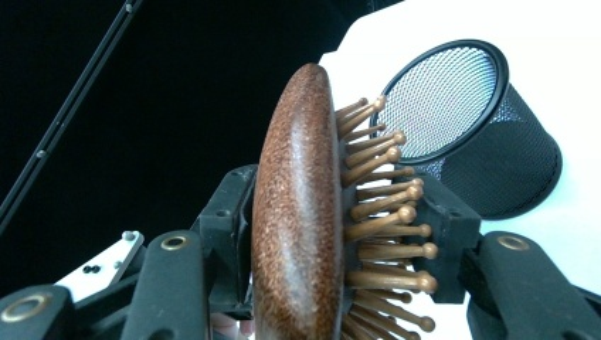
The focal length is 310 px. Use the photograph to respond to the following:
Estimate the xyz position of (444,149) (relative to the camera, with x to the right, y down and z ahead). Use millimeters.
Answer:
(78, -11, 165)

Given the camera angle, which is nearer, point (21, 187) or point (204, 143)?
point (21, 187)

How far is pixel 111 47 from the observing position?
3.280 ft

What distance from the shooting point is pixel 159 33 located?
108.4 centimetres

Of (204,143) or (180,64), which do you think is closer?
(180,64)

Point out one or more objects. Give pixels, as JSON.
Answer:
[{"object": "round-tipped wooden bristles", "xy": [383, 213]}]

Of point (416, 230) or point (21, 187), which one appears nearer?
point (416, 230)

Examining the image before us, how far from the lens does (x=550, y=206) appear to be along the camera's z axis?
19.9cm

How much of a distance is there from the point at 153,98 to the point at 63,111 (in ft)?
0.906

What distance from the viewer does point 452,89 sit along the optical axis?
8.41 inches

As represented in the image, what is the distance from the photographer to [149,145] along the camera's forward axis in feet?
3.771

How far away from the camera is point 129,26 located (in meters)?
1.028

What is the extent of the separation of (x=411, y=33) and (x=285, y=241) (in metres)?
0.424

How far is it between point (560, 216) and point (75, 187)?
4.142ft

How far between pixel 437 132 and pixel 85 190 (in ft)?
3.906

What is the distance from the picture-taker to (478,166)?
177mm

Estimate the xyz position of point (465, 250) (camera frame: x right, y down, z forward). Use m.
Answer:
(0.039, 0.019, 0.072)

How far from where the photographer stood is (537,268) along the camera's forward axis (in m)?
0.061
